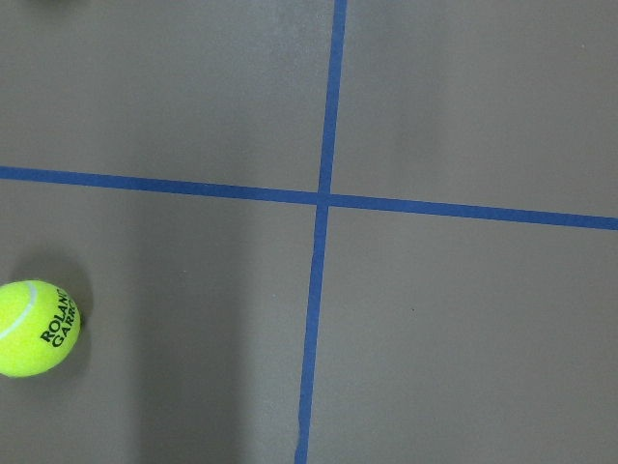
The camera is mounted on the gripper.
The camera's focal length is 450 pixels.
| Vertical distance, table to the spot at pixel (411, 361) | 0.000m |
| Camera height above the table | 0.365m |
